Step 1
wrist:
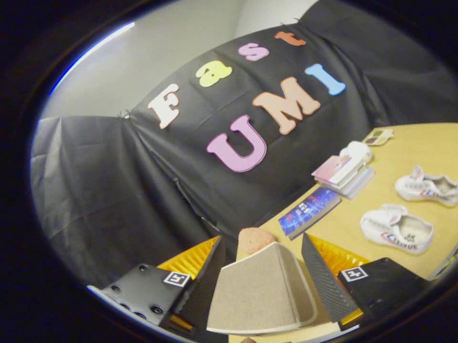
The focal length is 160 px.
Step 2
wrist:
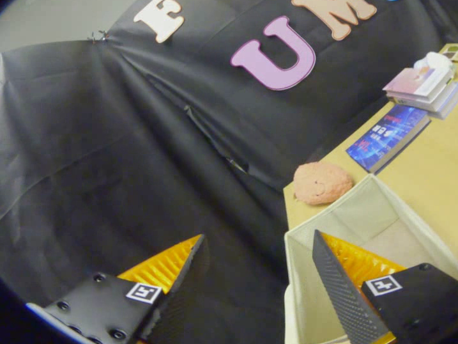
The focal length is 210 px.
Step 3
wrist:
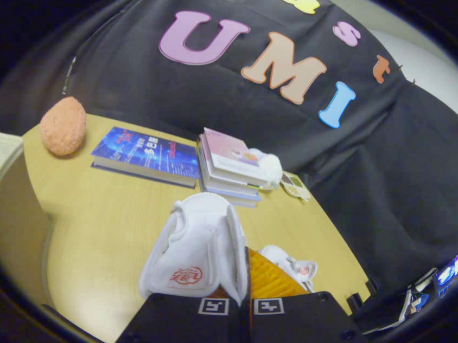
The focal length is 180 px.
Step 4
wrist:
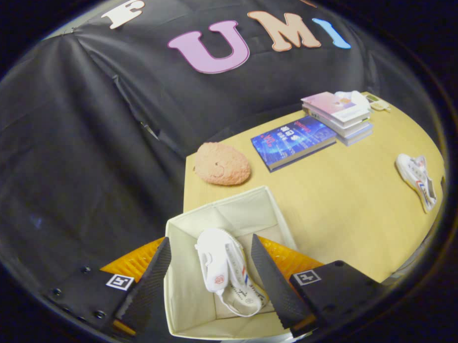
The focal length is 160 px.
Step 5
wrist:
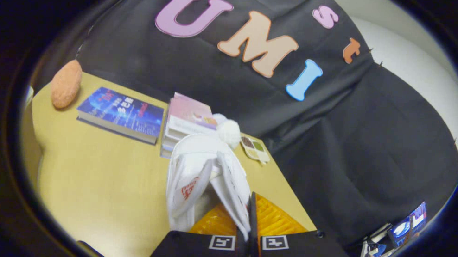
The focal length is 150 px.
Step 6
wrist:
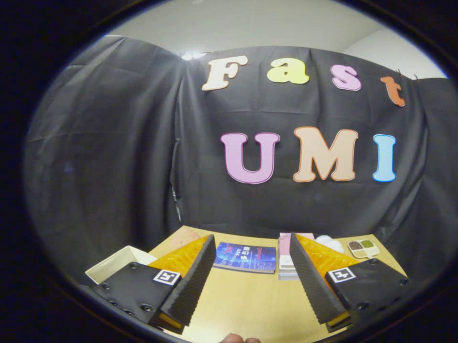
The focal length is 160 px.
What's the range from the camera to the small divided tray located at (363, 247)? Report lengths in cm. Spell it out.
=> Forty-three centimetres
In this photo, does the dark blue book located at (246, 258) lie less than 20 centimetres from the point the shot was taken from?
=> No
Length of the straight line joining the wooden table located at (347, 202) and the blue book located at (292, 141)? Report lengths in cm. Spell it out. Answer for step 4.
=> Twenty-seven centimetres
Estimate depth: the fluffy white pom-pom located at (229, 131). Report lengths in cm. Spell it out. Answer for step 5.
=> Fifty-two centimetres
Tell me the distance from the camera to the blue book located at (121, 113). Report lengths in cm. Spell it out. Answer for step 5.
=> Thirty-six centimetres
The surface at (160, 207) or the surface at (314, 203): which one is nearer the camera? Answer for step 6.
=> The surface at (314, 203)
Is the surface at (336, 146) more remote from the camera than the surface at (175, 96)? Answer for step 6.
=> No
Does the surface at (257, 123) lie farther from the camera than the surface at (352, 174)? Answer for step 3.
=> No
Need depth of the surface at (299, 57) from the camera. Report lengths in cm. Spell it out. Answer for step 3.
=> Fifty-nine centimetres
